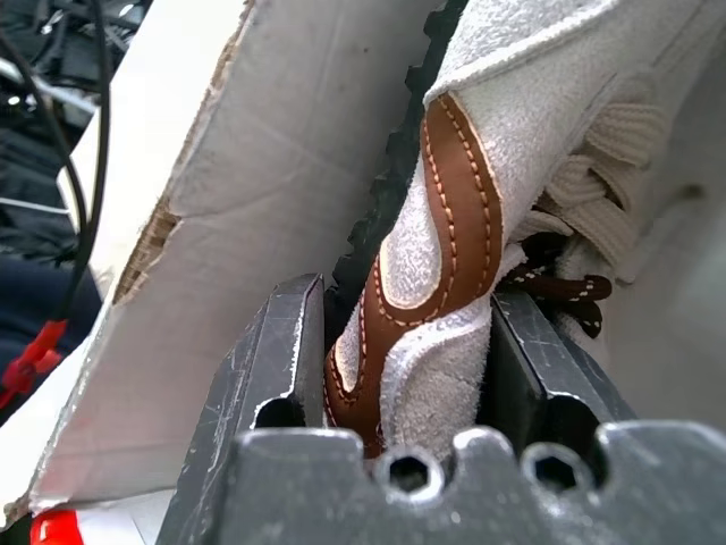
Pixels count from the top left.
What's the range from the camera to point (317, 166)?
A: 64 millimetres B: 102 millimetres
Answer:
B
Distance between point (191, 234) and point (606, 82) please
A: 110 millimetres B: 76 millimetres
Answer:
B
What distance is point (191, 234) from the camera at?
A: 864 millimetres B: 188 millimetres C: 88 millimetres D: 404 millimetres
Answer:
C
From this vantage point, how far off is point (598, 377)?
A: 128 millimetres B: 64 millimetres
Answer:
B
